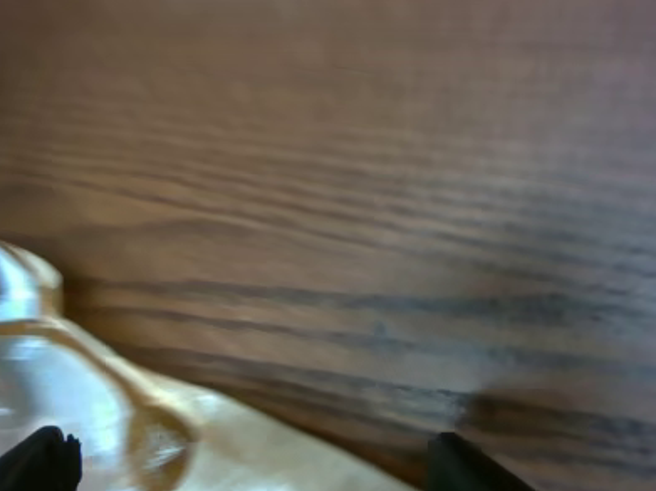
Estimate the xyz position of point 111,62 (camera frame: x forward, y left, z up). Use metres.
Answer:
(0.185, 0.076, 0.064)

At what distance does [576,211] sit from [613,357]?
33mm

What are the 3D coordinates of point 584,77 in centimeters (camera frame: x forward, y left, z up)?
(13.6, -5.9, 3.9)

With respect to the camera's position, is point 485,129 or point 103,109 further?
point 103,109

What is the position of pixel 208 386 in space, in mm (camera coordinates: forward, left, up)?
(154, 35, -41)

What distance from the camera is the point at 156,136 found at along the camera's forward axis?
0.174 m

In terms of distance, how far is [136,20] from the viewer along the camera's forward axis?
18.4 cm

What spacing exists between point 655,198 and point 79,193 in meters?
0.166

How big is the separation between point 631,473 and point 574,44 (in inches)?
3.83

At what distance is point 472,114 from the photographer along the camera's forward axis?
142mm

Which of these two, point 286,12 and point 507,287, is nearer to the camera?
point 507,287

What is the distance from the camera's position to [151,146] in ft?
0.570

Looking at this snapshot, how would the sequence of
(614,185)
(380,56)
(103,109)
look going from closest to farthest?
(614,185) < (380,56) < (103,109)

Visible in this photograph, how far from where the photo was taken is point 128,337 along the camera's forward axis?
16.5 cm

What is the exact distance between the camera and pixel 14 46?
204 mm

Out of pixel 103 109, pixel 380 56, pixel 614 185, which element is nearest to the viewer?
pixel 614 185

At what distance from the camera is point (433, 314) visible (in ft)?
0.452

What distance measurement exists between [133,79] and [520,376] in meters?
0.149

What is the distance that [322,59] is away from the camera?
0.158 m

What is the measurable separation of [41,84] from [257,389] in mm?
142

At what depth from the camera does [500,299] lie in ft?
0.438

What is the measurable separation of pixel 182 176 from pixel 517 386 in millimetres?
111

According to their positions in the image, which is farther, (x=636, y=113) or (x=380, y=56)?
(x=380, y=56)
